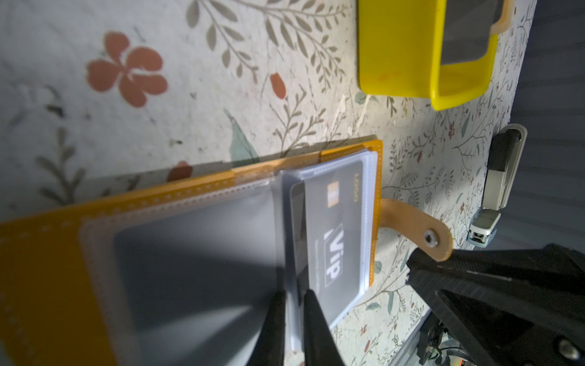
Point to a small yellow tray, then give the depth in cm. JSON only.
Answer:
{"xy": [399, 61], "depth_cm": 9.1}

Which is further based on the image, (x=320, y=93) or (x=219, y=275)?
(x=320, y=93)

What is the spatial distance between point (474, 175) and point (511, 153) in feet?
0.32

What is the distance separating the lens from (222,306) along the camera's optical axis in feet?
0.26

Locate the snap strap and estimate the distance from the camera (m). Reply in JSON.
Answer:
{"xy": [415, 225], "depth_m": 0.128}

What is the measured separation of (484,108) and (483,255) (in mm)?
273

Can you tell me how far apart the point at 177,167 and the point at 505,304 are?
16.0cm

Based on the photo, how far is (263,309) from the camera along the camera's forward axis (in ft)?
0.30

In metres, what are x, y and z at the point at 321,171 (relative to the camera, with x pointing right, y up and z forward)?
(0.013, 0.005, 0.096)

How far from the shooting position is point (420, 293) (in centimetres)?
12.9

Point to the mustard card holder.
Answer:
[44,287]

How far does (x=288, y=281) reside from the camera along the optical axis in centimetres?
9.7

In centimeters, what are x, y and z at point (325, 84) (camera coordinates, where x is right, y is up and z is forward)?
(1.6, 4.4, 10.1)

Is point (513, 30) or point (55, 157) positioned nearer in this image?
point (55, 157)

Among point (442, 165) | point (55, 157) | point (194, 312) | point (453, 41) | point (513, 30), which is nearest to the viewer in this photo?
point (55, 157)

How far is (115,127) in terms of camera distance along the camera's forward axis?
5.6 cm

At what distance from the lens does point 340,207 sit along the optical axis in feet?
0.36

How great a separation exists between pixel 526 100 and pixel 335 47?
61.7 cm

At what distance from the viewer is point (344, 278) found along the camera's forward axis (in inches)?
4.92

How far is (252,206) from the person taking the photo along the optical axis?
0.263 feet
